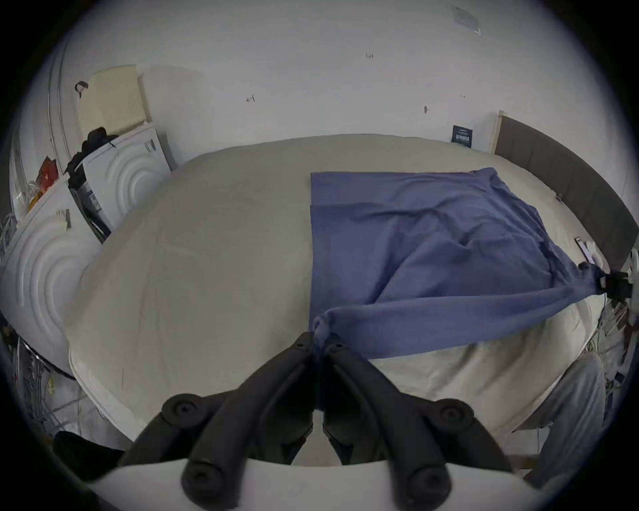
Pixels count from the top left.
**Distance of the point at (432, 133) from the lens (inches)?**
33.6 in

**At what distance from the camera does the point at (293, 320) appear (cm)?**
19.6 cm

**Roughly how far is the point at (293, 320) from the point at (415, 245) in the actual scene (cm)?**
18.1 cm

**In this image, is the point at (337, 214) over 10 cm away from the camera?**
yep

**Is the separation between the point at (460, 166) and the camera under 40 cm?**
nope

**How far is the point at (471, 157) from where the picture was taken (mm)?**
599 mm

